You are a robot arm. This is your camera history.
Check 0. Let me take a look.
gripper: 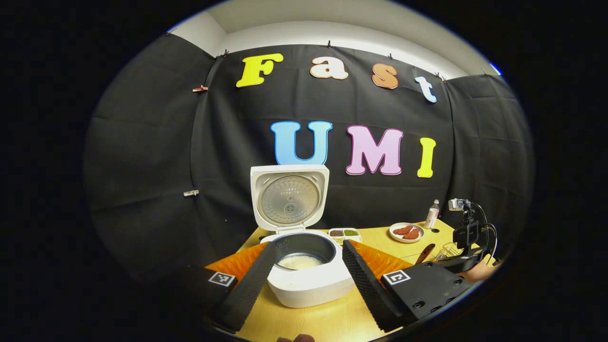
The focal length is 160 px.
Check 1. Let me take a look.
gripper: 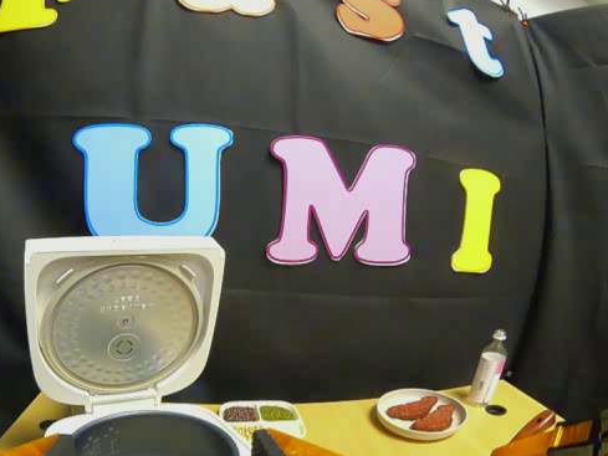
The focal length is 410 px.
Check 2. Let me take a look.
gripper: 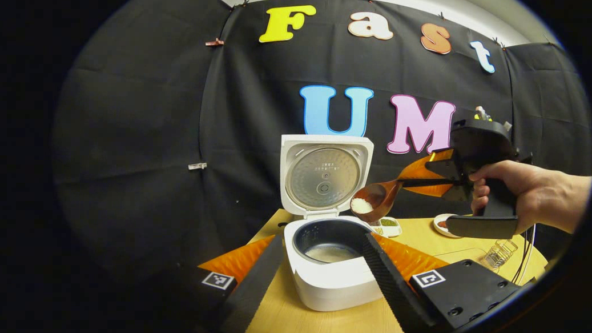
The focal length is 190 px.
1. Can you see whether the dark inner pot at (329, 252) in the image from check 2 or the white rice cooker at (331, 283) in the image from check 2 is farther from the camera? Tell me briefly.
I think the dark inner pot.
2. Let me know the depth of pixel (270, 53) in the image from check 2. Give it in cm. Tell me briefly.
About 74.2 cm.
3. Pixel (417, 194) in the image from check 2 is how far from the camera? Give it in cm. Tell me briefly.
Maybe 73.9 cm.
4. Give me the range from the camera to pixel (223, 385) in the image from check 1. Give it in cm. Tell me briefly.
I'd estimate 83.0 cm.
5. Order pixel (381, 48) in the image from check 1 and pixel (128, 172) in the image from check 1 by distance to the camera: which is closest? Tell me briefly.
That's pixel (128, 172) in the image from check 1.
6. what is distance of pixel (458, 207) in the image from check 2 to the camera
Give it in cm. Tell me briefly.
67.9 cm, roughly.
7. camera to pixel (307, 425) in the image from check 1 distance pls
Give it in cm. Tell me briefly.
Looks like 69.2 cm.
